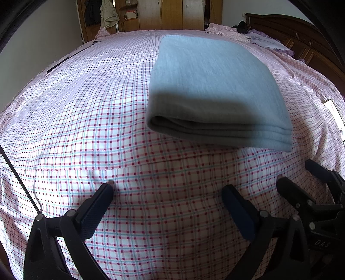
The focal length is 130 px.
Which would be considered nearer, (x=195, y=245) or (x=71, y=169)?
(x=195, y=245)

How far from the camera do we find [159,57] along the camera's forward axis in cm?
12.5

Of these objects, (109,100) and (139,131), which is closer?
(139,131)

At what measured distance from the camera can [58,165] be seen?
0.104 meters

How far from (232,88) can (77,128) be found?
16.6 centimetres

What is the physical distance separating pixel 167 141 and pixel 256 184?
3.86 inches

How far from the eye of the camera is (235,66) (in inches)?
4.91

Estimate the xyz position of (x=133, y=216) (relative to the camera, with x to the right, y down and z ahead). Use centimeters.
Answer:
(-2.7, 5.7, 9.5)

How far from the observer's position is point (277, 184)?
0.102m

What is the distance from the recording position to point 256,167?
0.110 meters

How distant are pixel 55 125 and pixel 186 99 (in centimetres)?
16.0

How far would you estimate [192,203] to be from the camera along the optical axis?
10.1cm

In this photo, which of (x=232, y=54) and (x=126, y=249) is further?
(x=232, y=54)

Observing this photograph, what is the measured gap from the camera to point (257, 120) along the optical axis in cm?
9.1

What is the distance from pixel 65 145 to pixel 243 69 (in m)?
0.226

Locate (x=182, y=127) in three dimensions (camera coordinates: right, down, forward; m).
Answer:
(0.011, -0.014, 0.098)

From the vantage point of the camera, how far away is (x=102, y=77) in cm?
18.2

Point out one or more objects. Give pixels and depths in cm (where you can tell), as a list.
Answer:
- thin black cable [19, 178]
- checked bedsheet [86, 120]: 12.7 cm
- pants [213, 86]: 10.3 cm
